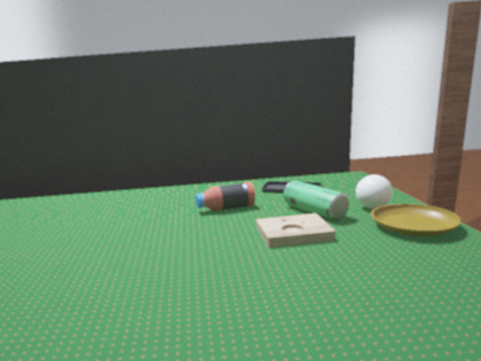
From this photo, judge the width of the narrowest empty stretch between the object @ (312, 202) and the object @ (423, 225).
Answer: approx. 0.041 m
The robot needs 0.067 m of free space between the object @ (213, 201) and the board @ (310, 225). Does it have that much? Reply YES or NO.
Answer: YES
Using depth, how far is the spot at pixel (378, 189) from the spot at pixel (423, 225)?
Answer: approx. 0.106 m
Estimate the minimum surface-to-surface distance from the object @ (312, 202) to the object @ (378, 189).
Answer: approx. 0.043 m
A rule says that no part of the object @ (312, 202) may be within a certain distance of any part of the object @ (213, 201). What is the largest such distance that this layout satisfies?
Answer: approx. 0.058 m
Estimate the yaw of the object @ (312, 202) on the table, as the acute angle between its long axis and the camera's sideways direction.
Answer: approx. 56°
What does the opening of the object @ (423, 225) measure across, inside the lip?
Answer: approx. 0.131 m
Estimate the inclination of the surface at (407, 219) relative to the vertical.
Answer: approx. 89°
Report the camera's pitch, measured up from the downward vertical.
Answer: approx. 76°
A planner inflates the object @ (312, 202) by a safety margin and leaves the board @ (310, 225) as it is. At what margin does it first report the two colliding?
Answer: approx. 0.014 m
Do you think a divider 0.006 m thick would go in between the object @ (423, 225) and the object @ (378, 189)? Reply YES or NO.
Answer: YES
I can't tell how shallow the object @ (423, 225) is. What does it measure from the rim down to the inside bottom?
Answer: approx. 0.015 m
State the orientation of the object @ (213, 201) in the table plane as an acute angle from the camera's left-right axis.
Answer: approx. 19°
